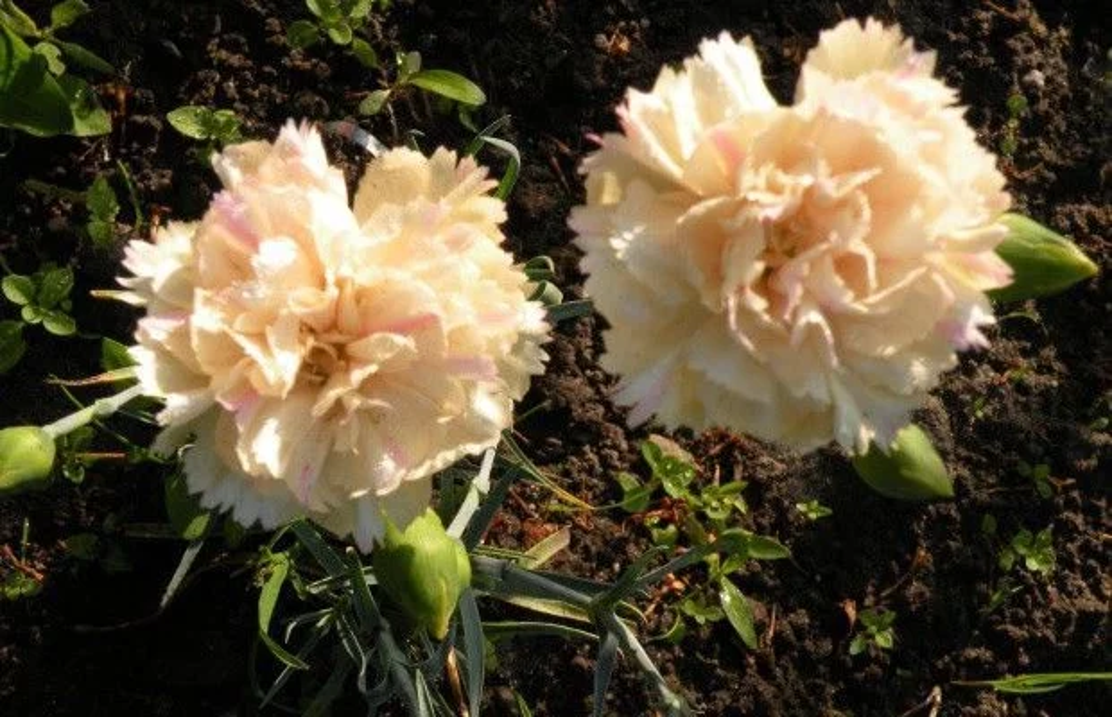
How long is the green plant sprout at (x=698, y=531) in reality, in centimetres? approx. 4.4 centimetres
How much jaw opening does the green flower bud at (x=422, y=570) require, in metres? approx. 0.012 metres
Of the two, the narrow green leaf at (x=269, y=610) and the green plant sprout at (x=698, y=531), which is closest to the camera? the narrow green leaf
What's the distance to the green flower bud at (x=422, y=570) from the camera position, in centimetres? approx. 25.1 centimetres
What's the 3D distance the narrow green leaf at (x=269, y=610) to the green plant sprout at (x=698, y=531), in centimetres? approx. 9.3 centimetres
